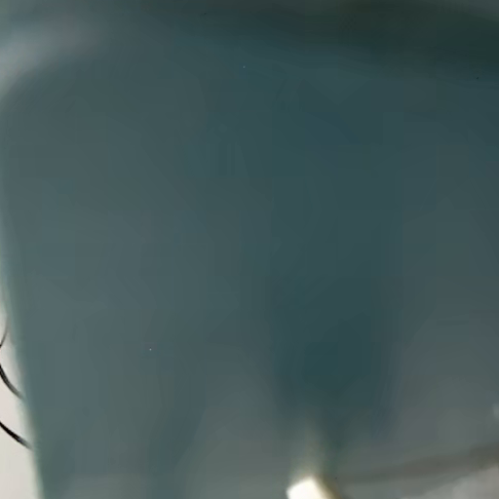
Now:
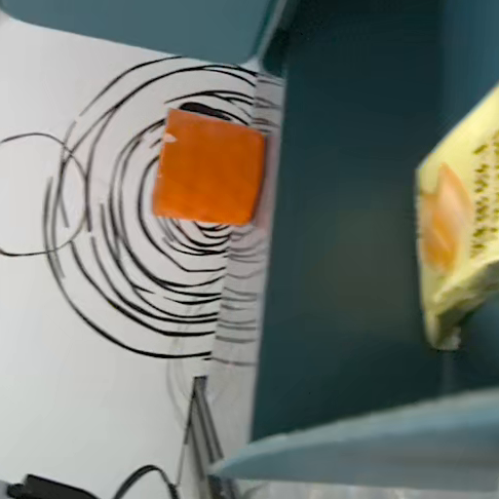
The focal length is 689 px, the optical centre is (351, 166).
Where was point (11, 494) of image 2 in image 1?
out of view
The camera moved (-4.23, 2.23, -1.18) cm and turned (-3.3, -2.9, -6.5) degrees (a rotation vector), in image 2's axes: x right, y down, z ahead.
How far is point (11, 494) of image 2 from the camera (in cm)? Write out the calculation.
Match in image 1: out of view, so can't triangulate
Depth: about 43.3 cm
